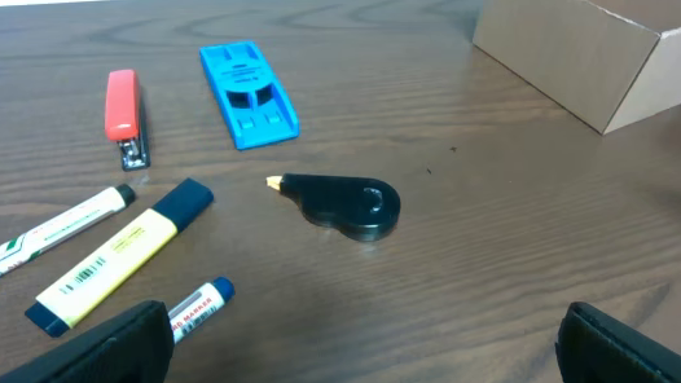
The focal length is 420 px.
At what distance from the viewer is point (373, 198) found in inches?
11.13

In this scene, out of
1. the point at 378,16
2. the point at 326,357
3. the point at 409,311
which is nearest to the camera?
the point at 326,357

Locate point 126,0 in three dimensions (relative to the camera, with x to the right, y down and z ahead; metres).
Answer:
(-0.263, -0.235, 0.518)

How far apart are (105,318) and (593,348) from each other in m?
0.242

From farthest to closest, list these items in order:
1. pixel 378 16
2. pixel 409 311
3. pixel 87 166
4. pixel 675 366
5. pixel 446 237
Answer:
pixel 378 16, pixel 87 166, pixel 446 237, pixel 409 311, pixel 675 366

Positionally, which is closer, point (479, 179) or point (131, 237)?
point (131, 237)

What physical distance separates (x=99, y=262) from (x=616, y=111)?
0.414 meters

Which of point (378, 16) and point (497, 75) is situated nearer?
point (497, 75)

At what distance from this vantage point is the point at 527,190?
0.323 m

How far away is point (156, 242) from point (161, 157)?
0.305 ft

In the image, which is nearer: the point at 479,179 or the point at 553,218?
the point at 553,218

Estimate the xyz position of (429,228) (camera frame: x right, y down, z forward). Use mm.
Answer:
(62, 26, 293)

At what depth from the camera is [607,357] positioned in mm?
75

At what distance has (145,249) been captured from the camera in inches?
10.07

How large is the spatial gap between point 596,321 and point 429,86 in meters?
0.367

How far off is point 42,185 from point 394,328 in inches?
10.27

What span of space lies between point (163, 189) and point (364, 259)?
15.2 cm

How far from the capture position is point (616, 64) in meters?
0.336

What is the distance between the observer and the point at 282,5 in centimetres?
53.4

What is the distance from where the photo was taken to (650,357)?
0.217 ft

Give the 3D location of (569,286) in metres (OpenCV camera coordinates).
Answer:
(0.147, 0.061, 0.265)

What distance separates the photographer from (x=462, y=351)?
0.233m

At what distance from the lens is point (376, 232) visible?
0.278 m
